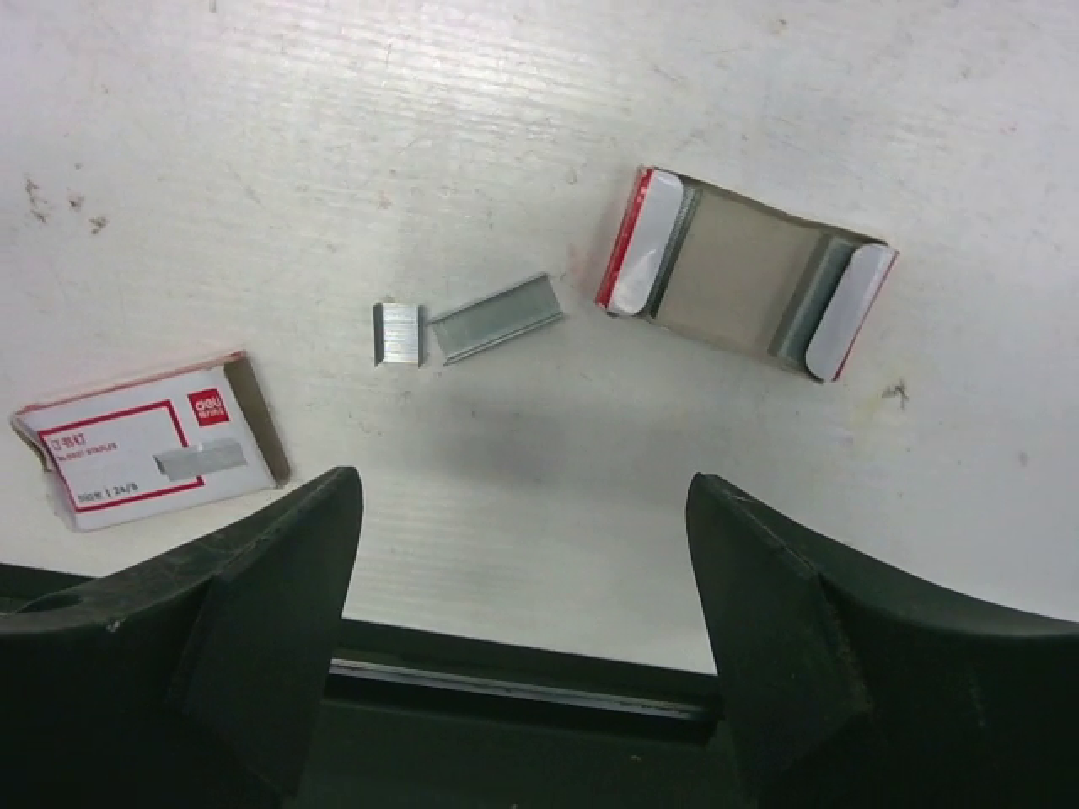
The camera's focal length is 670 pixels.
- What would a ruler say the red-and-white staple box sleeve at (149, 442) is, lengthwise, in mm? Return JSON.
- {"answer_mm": 66}
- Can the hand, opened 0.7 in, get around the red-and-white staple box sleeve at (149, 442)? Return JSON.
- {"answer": false}
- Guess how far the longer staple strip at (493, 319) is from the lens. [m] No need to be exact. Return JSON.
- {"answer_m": 0.19}
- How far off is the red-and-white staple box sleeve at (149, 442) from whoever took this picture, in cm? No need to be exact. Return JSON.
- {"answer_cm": 19}
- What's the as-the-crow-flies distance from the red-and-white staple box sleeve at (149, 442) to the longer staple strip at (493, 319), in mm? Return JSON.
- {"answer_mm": 103}
